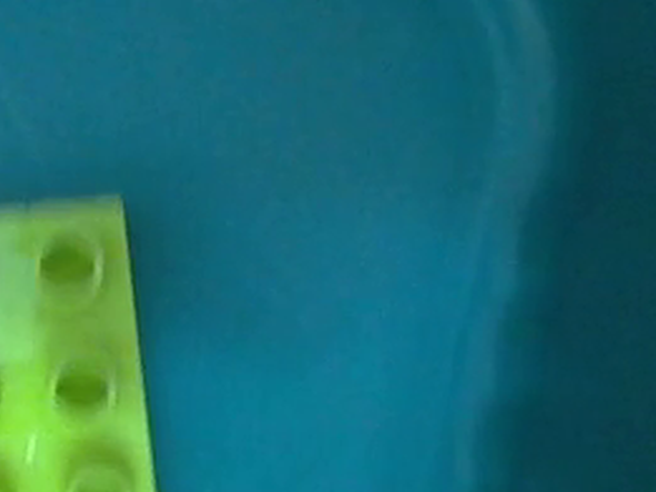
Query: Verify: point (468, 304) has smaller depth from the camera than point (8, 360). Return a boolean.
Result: false
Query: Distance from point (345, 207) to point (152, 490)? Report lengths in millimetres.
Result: Somewhere around 49 millimeters.
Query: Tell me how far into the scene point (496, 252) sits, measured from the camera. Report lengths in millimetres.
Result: Roughly 148 millimeters.
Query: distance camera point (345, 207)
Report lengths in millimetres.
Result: It's 145 millimeters away.
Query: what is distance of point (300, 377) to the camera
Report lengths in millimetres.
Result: I'd estimate 144 millimeters.
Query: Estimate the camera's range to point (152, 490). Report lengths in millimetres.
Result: Close to 132 millimeters.
